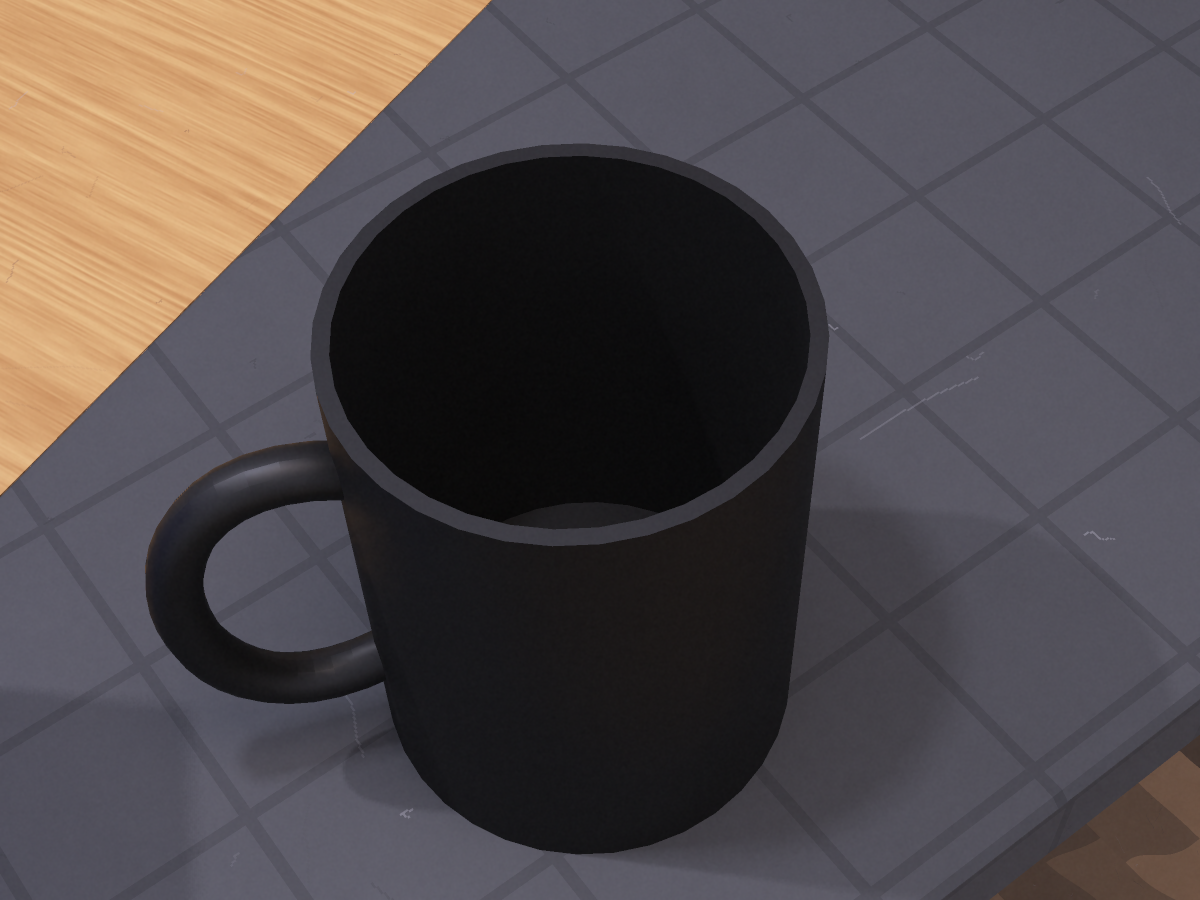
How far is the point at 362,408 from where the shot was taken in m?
0.338

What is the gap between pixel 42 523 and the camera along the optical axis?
421mm

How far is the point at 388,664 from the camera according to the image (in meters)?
0.353

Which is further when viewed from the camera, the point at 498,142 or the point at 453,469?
the point at 498,142

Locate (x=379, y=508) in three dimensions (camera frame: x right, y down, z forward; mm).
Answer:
(-34, 9, 297)

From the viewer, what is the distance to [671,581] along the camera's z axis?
29.7cm

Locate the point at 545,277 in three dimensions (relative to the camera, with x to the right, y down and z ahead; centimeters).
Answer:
(-1.0, -3.2, 35.5)

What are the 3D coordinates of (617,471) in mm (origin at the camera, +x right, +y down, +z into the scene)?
(4, 5, 405)

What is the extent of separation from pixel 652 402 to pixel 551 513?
45mm

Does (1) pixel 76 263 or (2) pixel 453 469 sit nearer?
(2) pixel 453 469

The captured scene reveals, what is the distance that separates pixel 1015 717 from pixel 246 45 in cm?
26.9

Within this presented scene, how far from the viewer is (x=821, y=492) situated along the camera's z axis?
0.421m

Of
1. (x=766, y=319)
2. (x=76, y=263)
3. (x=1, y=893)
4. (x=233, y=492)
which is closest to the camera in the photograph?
(x=233, y=492)

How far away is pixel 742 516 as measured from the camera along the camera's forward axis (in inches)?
11.59

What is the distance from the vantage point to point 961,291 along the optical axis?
0.454 m

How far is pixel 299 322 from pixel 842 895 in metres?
0.186

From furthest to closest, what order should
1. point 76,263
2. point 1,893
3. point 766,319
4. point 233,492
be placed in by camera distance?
1. point 76,263
2. point 1,893
3. point 766,319
4. point 233,492

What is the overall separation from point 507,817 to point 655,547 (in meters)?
0.099

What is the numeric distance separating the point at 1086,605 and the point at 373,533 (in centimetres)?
16.9

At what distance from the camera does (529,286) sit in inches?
14.02

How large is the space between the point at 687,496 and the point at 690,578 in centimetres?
10.5

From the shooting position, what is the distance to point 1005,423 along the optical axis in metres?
0.431
